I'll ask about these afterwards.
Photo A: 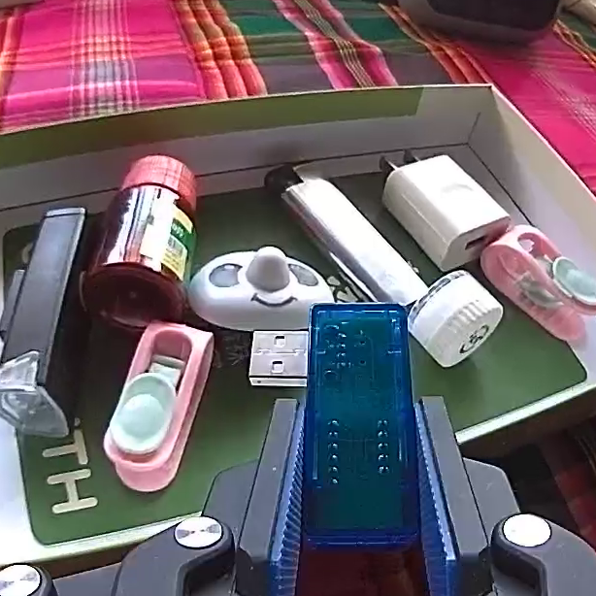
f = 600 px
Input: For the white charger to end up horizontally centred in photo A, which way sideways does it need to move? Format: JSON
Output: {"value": "left"}
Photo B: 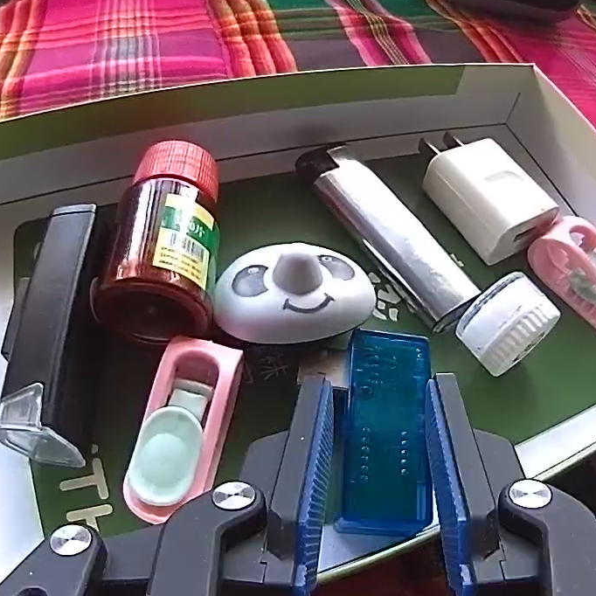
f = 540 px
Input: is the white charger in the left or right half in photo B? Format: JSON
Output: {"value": "right"}
